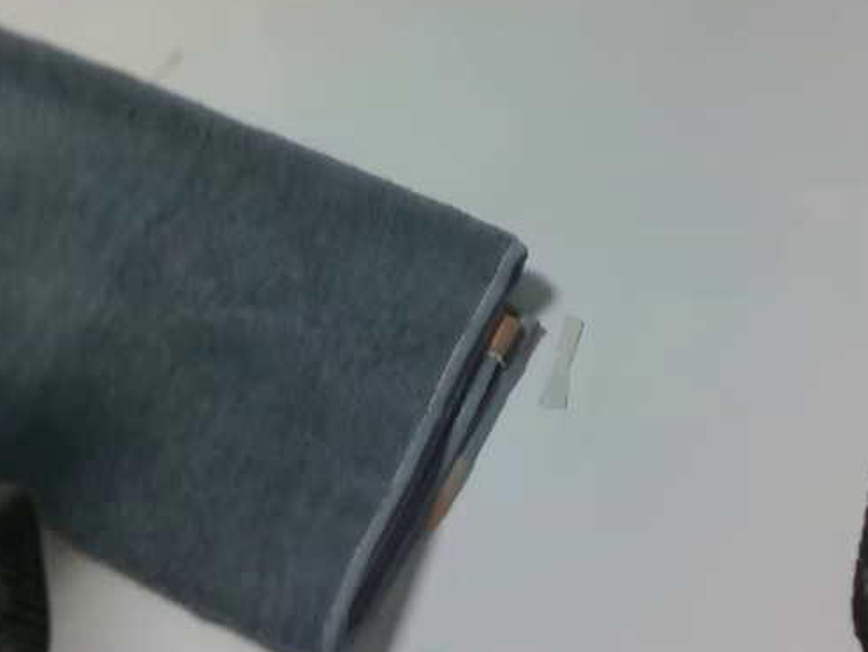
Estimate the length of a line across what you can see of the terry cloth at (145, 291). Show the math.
Real size ≈ 18.3 cm
Opposite edges: (50, 524), (218, 115)
Size in the image = √((218 − 50)² + (524 − 115)²) = 442 px
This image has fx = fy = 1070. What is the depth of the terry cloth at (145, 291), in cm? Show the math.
Depth = focal length × real size ÷ size in the image = 1070 × 18.3 ÷ 442 = 44.3 cm
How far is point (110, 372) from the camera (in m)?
0.425
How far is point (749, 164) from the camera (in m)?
0.464
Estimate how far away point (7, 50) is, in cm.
49.4
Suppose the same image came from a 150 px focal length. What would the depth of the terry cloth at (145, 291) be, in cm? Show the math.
Depth = focal length × real size ÷ size in the image = 150 × 18.3 ÷ 442 = 6.2 cm
